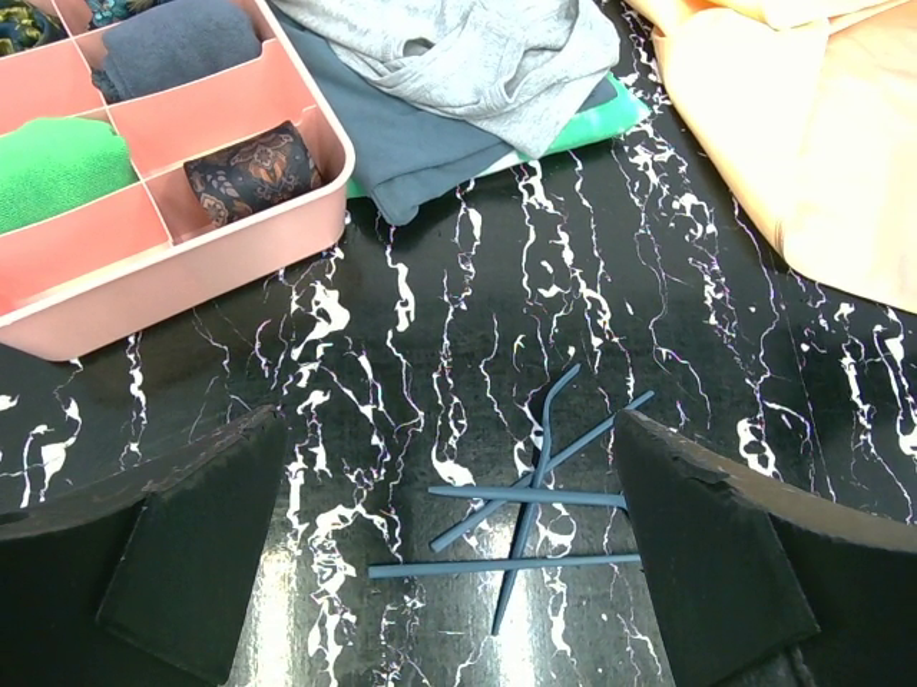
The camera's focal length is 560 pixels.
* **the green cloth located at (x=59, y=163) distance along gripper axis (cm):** 19.5
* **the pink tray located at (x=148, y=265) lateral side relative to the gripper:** left
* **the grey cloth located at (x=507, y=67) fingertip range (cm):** 34.4
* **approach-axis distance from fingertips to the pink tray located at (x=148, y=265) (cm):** 14.3
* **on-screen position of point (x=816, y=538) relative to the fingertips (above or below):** below
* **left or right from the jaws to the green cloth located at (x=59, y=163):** left
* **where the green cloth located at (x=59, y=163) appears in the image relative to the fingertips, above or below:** above
